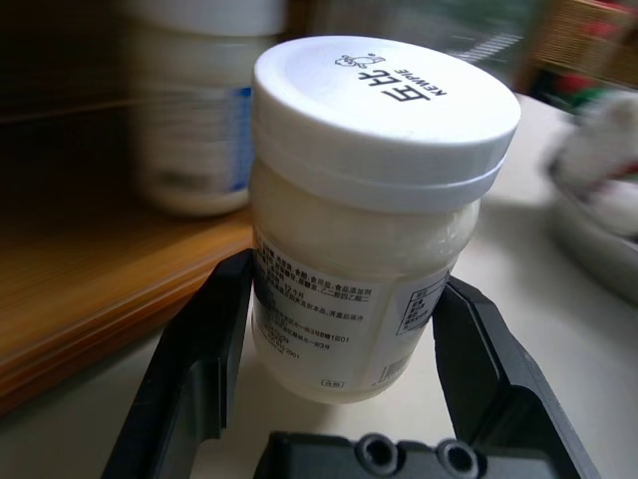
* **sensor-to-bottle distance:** 2.7 inches
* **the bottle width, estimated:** 1.8 inches
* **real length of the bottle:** 3.6 inches
